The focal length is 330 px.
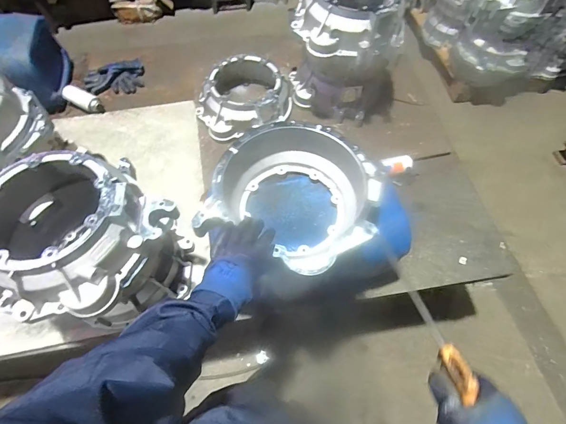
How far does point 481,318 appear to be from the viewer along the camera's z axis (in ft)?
4.343

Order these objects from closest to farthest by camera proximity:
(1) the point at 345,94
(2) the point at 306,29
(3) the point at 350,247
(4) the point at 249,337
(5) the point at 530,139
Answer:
(3) the point at 350,247 → (2) the point at 306,29 → (1) the point at 345,94 → (4) the point at 249,337 → (5) the point at 530,139

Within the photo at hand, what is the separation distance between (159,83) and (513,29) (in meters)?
1.454

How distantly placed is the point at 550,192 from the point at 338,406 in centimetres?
138.0

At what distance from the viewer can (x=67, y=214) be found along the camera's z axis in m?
0.829

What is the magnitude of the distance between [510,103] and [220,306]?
194.5cm

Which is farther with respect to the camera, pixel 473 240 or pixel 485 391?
pixel 473 240

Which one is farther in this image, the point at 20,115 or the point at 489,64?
the point at 489,64

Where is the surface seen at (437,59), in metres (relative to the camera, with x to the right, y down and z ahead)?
(0.868, -0.854, 1.873)

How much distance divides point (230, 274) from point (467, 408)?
0.341 m

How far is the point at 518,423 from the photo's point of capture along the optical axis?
323 millimetres

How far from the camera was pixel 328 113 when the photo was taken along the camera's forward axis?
1182mm

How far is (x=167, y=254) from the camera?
2.723 ft

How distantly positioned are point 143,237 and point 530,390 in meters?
1.468

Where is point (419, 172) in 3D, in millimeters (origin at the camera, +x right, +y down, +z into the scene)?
(443, -129, 1087)

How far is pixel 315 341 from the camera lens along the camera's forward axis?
49.39 inches

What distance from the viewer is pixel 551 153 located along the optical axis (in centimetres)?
168.7

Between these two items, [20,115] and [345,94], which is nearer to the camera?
[20,115]

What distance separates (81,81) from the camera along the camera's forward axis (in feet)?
4.027

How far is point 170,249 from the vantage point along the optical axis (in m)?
0.845

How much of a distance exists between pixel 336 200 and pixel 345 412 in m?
0.826

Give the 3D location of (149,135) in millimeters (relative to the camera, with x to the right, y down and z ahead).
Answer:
(-459, -262, 1149)

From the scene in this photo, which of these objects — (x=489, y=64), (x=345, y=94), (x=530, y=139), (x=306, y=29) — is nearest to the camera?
(x=306, y=29)
